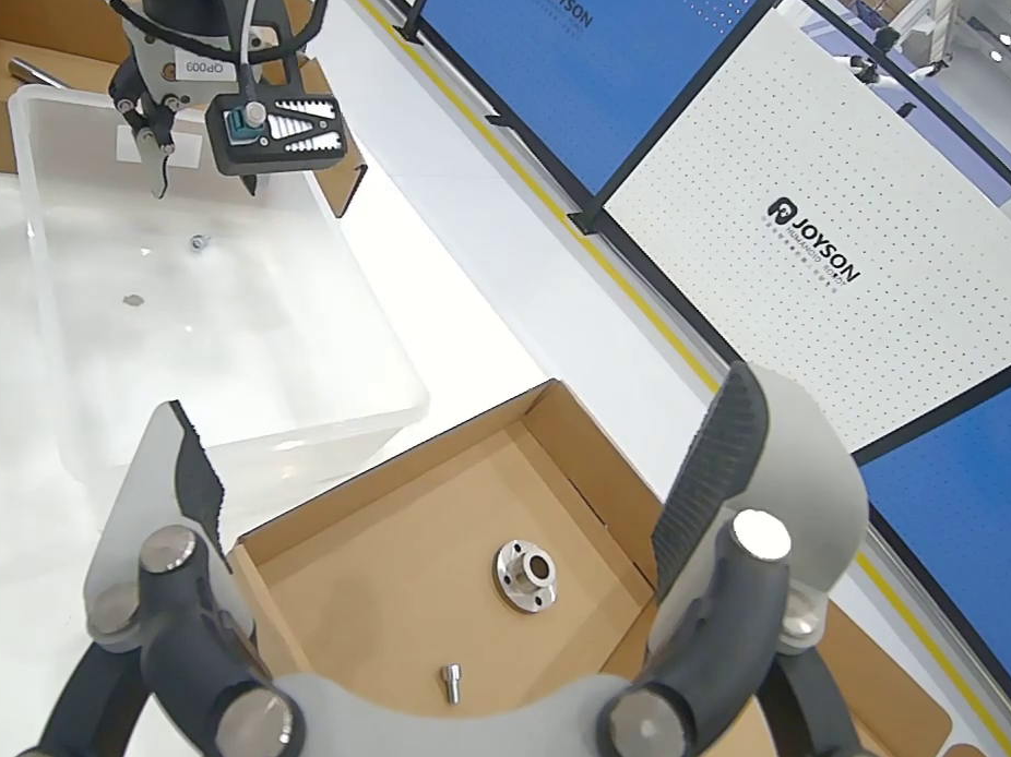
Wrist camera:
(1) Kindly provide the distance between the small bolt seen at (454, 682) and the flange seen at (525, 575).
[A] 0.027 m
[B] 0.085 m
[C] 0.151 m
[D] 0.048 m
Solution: B
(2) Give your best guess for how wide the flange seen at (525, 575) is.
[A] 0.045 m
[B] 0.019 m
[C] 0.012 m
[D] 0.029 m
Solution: A
